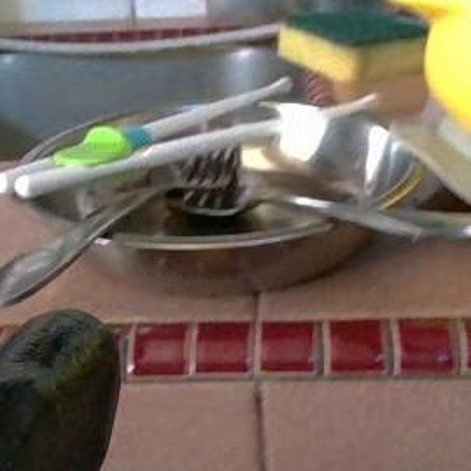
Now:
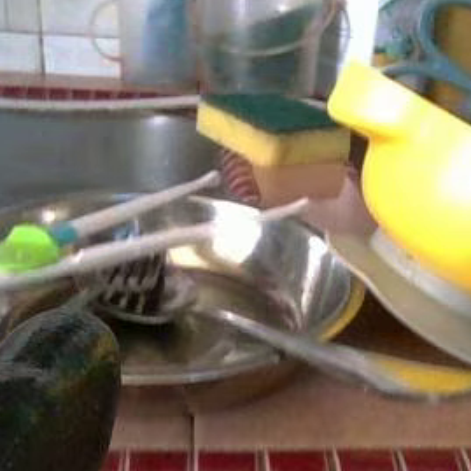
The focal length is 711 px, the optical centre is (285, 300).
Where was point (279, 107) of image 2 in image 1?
[358, 22]
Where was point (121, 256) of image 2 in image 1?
[188, 150]
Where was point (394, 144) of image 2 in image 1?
[452, 17]
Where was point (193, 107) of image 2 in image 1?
[276, 35]
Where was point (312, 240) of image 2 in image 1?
[375, 130]
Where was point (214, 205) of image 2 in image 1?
[282, 108]
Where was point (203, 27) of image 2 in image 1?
out of view
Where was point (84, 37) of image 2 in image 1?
out of view
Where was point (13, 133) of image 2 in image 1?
[108, 77]
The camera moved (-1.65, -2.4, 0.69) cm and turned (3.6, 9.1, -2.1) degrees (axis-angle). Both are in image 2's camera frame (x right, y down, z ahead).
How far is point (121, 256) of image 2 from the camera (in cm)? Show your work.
In image 1: (188, 150)
Lens distortion: small
Without the rotation = (188, 150) rotated by (-3.6, -9.1, 2.1) degrees = (76, 186)
Parallax in y = 186 − 256 = -70 px
Pixels from centre = 186 − 300 = -114 px
Depth = (focal length × move down − pixels from centre × move ahead) ÷ parallax = (711 × (-2.4) − (-114) × 0.69) ÷ (-70) = (-1706.4 − (-78.66)) ÷ (-70) = -1627.74 ÷ (-70) = 23.3 cm
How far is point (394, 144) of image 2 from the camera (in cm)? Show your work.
In image 1: (452, 17)
Lens distortion: small
Without the rotation = (452, 17) rotated by (-3.6, -9.1, 2.1) degrees = (343, 78)
Parallax in y = 78 − 144 = -66 px
Pixels from centre = 78 − 300 = -222 px
Depth = (focal length × move down − pixels from centre × move ahead) ÷ parallax = (711 × (-2.4) − (-222) × 0.69) ÷ (-66) = (-1706.4 − (-153.18)) ÷ (-66) = -1553.22 ÷ (-66) = 23.5 cm
